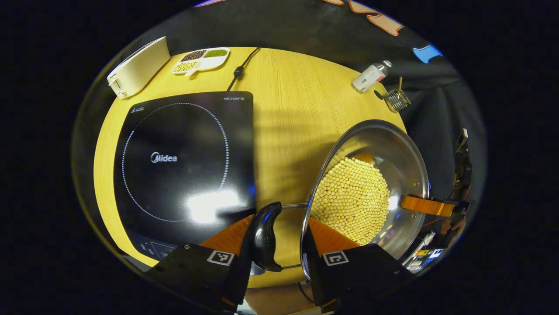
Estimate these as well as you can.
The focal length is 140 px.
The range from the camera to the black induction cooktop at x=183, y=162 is 0.159 m.
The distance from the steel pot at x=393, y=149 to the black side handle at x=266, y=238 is 0.242 m.
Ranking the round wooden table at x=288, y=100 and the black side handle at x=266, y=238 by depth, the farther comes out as the round wooden table.
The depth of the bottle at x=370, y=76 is 0.277 m.
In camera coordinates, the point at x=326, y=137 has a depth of 0.289 m.
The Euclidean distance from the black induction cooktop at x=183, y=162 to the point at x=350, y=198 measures 0.248 m.
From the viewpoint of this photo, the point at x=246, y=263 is 0.066 m away.
